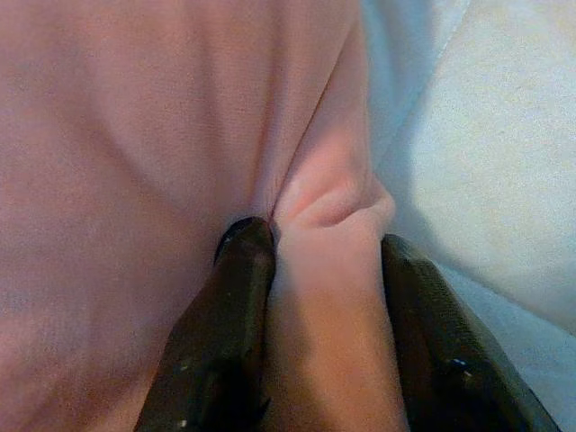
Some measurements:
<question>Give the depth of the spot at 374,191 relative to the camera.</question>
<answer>Approx. 0.110m</answer>
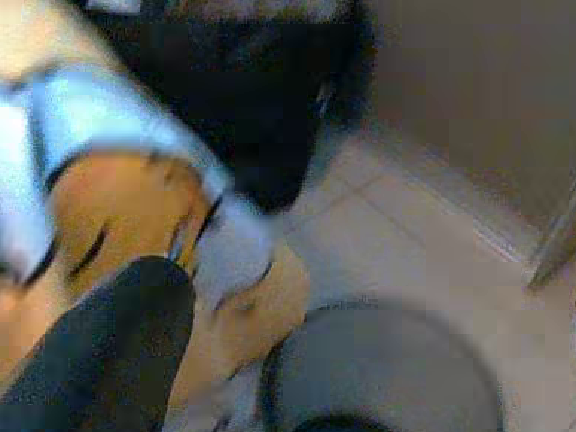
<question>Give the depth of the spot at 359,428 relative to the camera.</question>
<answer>Approx. 0.760m</answer>
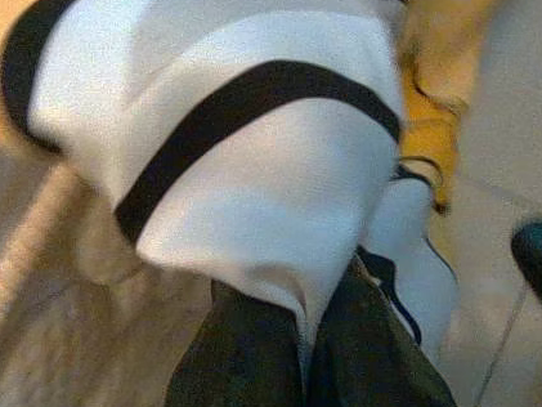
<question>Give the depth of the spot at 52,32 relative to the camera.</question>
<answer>Approx. 0.081m</answer>
